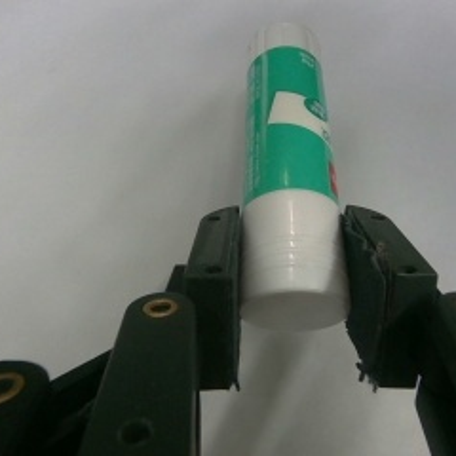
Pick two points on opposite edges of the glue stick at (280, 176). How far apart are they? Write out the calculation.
Actual size ≈ 2.0 cm
Edges: (246, 176), (335, 176)
Size in pixels = 335 − 246 = 89 px
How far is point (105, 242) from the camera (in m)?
0.148
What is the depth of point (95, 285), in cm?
13.9
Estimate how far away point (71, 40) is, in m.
0.206
